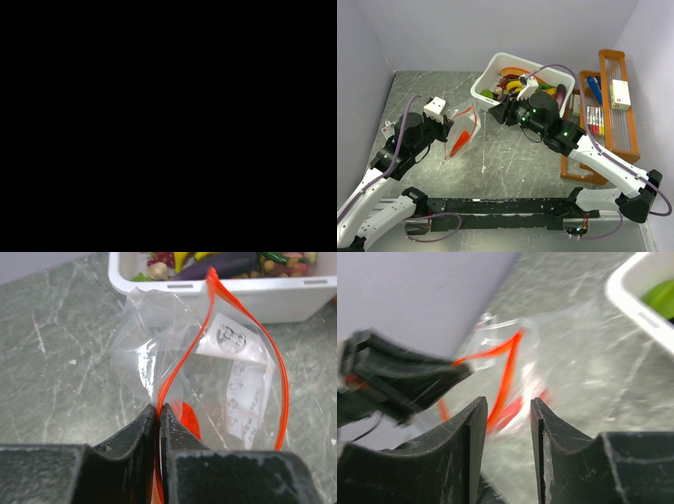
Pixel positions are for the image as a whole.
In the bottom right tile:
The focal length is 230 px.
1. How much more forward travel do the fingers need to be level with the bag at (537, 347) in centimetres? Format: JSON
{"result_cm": 34.6}
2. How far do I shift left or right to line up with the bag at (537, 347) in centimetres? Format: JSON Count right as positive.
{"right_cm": 5.6}
